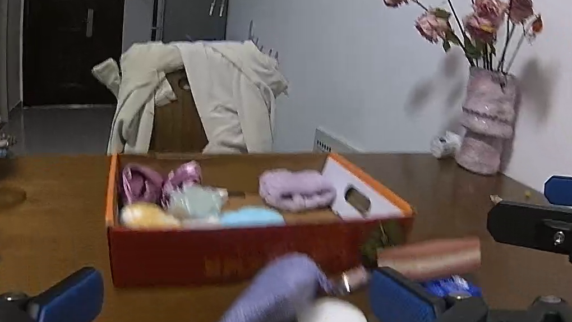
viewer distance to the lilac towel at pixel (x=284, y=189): 57.4 cm
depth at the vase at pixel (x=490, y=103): 79.3 cm
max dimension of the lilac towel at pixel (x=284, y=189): 11.1 cm
